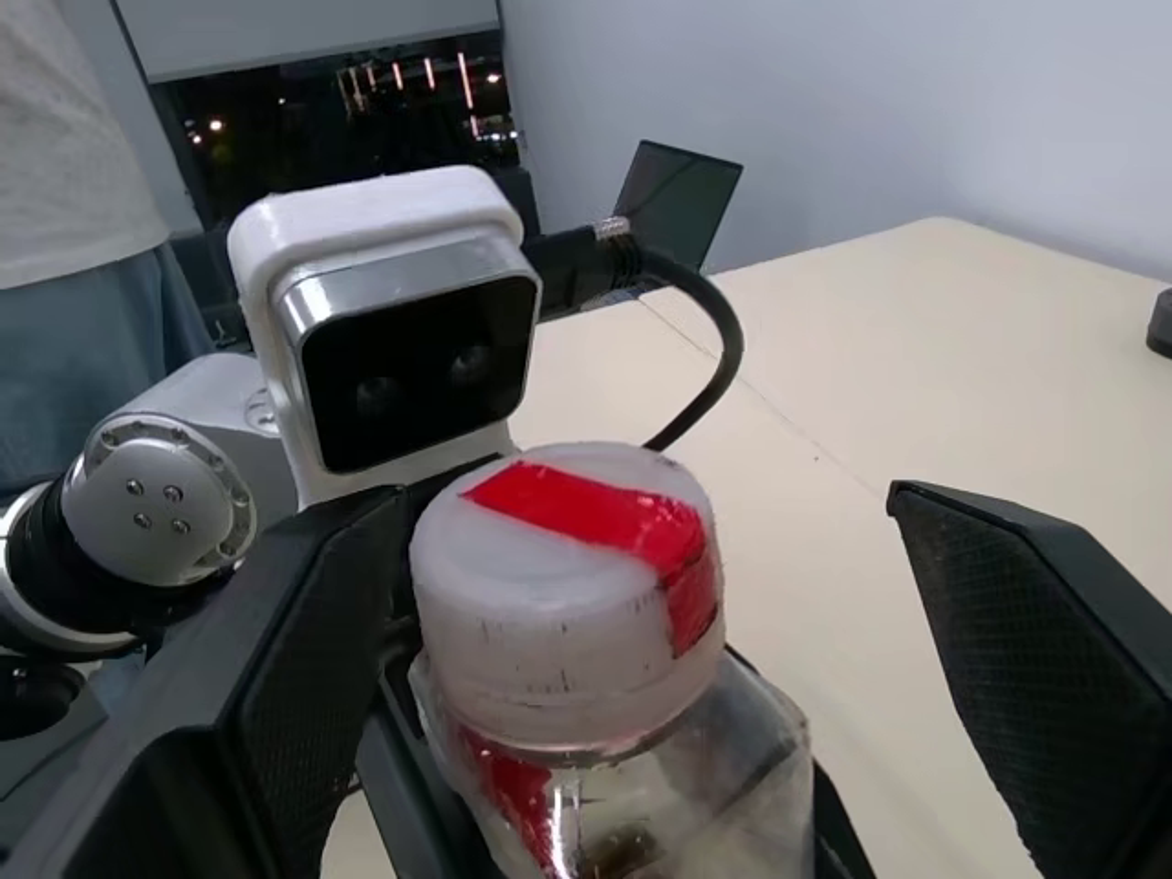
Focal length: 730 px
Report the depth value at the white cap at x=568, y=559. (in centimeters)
7.5 centimeters
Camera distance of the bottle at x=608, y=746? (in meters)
0.077 meters
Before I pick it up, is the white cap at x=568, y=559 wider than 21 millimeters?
yes
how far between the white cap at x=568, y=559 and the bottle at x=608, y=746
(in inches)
0.8 inches
